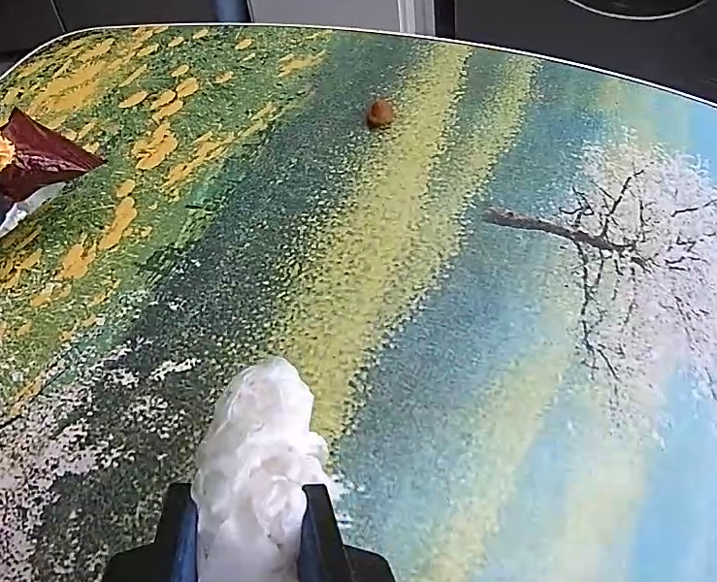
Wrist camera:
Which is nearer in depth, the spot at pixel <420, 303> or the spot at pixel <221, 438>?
The spot at pixel <221, 438>

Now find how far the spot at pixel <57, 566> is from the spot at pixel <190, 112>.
20.9 cm

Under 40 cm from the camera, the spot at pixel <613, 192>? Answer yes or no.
Yes

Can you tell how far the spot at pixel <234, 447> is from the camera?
11.5 cm

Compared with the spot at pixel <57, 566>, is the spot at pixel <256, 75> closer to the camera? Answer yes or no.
No

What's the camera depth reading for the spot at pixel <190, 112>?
26.6 cm

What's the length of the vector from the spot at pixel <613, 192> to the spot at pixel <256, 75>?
17.6 cm

